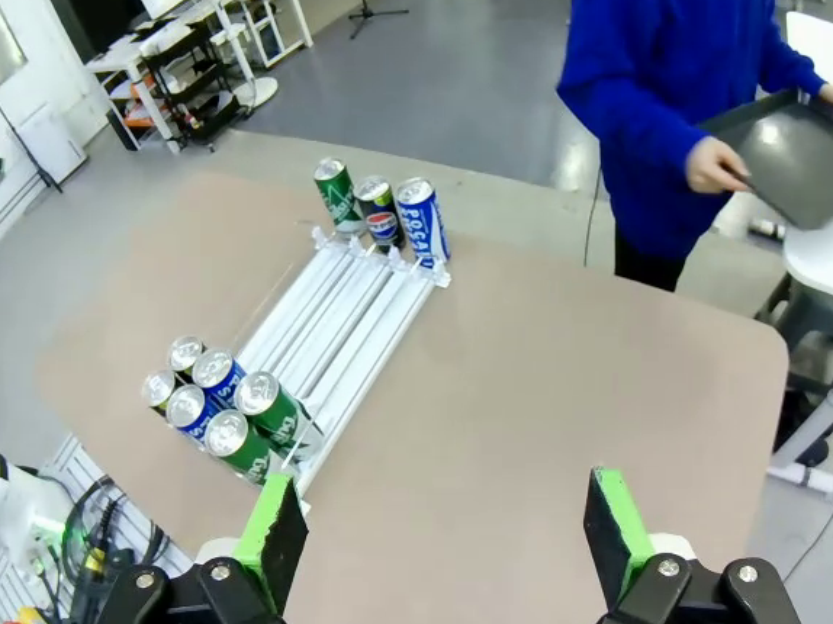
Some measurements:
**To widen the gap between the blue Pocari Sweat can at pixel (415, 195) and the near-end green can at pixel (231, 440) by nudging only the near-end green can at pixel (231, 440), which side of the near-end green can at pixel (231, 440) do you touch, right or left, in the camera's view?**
right

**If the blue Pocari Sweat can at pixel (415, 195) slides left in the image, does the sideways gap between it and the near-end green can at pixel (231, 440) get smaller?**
yes

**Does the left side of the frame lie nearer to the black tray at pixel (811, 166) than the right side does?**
no

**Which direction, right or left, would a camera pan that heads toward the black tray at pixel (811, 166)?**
right

